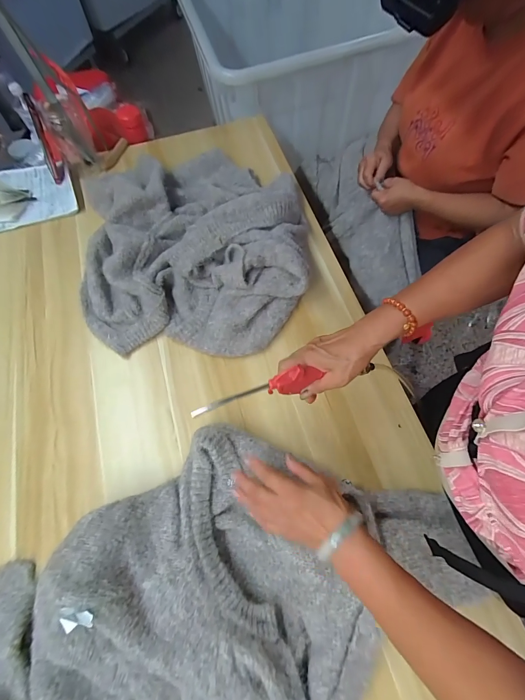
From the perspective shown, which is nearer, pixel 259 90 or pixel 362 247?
pixel 362 247

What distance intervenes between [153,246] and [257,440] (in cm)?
44.1

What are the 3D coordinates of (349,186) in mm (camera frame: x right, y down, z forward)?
(242, -458, 864)

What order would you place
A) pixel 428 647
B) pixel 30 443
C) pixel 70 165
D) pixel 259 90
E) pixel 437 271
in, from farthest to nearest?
pixel 259 90 → pixel 70 165 → pixel 30 443 → pixel 437 271 → pixel 428 647

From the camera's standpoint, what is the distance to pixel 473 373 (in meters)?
0.379

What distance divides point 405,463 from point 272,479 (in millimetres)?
261

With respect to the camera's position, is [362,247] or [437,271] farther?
[362,247]

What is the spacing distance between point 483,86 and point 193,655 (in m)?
0.969

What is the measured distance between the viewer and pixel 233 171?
735 millimetres

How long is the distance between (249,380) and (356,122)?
1.025m

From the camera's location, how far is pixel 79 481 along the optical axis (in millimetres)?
531

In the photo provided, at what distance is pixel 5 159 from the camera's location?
0.905m

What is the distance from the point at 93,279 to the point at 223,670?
64.7 centimetres

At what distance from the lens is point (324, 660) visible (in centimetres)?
38.7

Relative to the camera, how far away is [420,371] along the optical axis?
1.334m

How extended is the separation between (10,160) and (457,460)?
1310 mm

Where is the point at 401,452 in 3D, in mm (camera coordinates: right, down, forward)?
(236, 174, 525)

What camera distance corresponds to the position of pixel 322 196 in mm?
949

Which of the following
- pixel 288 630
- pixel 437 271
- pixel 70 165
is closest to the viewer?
pixel 437 271

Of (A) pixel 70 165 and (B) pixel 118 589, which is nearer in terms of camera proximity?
(B) pixel 118 589

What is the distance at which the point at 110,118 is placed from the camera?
0.875 meters

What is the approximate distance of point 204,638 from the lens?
37.8 centimetres

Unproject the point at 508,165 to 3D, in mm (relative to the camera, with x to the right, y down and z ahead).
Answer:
(436, -327, 547)
